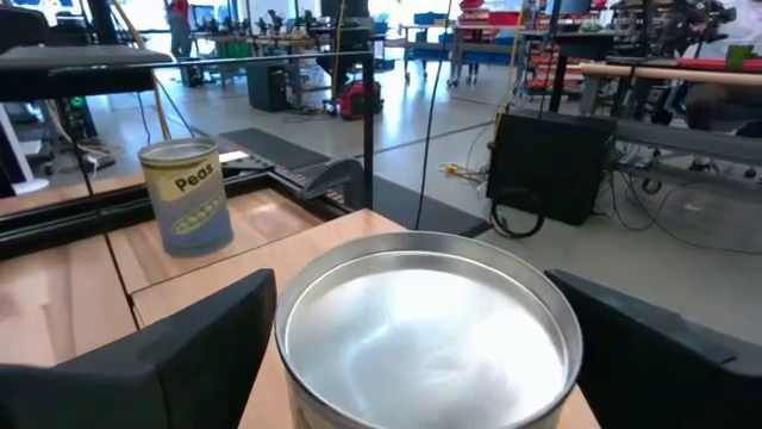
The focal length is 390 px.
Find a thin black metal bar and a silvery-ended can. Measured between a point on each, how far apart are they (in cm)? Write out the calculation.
Thin black metal bar: pixel (369, 106), depth ≈ 32.8 cm
Silvery-ended can: pixel (179, 161), depth ≈ 33.3 cm
Offset across the image ≈ 17.1 cm
Depth offset = 33.3 - 32.8 = 0.5 cm
Straight-line distance = √(offset across the image² + depth offset²) = √(17.1² + 0.5²) = 17.1 cm
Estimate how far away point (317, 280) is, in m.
0.103
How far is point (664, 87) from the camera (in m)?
2.281
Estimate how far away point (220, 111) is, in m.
4.560
